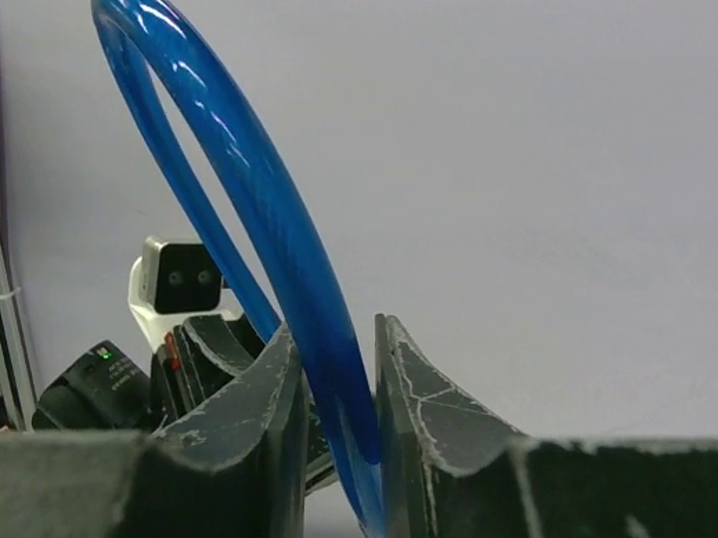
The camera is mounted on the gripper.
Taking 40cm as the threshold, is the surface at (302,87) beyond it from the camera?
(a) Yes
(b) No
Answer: (a)
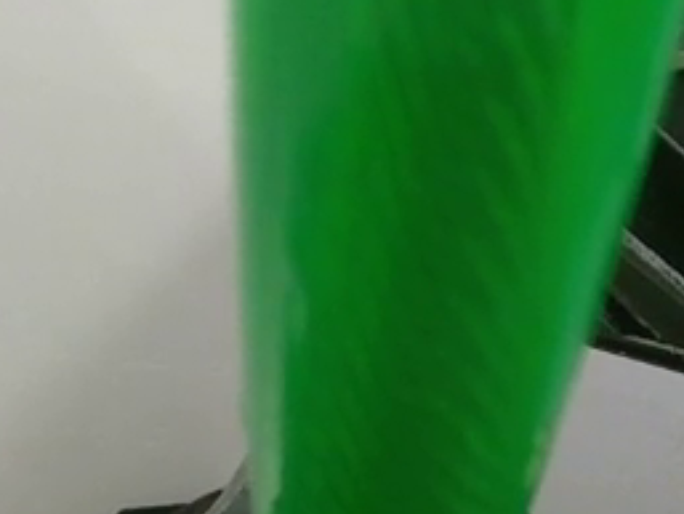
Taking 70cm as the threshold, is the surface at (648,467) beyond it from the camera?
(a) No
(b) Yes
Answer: (b)
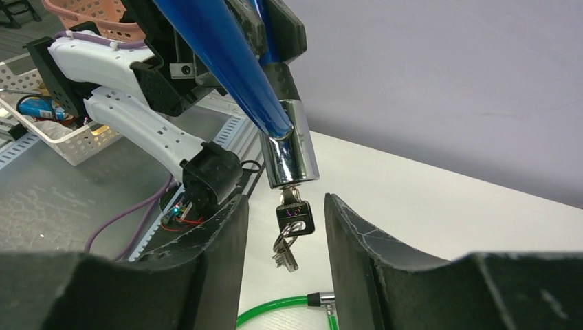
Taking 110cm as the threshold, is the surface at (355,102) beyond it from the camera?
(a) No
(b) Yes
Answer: (a)
